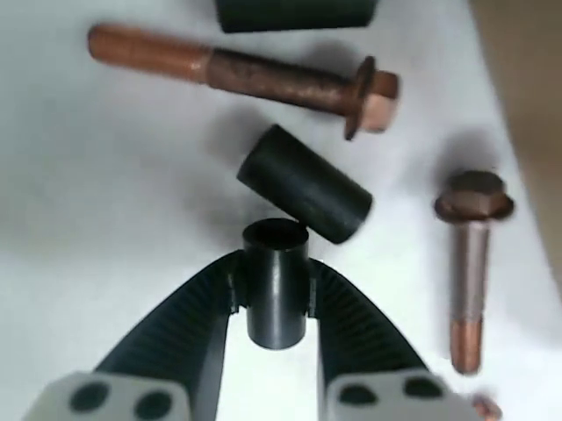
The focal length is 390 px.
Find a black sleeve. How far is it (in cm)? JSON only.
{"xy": [277, 263], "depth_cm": 10.5}
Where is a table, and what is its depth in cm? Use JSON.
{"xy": [106, 174], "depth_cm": 11.5}
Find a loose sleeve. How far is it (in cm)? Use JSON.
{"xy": [304, 183], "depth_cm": 10.3}
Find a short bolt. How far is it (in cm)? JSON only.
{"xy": [471, 254], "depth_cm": 11.4}
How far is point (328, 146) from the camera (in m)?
0.113
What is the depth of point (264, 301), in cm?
11.0
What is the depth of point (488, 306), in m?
0.134
